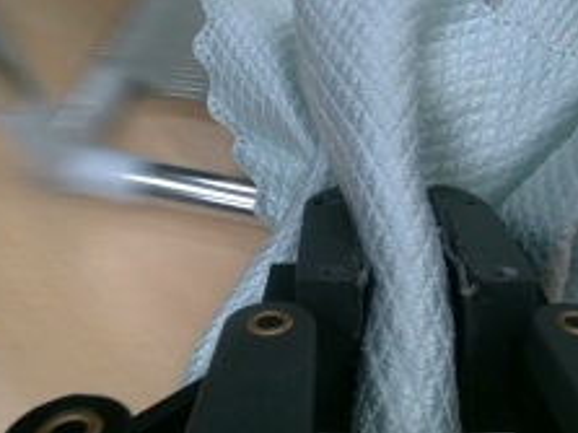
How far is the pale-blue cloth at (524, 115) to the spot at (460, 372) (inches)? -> around 1.8 in
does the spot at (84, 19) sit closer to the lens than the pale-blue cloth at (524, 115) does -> no
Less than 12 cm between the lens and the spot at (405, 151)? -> yes
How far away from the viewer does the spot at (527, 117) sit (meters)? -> around 0.094 m
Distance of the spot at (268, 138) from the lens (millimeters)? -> around 118 mm
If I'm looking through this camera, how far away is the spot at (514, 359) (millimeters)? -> around 70 mm
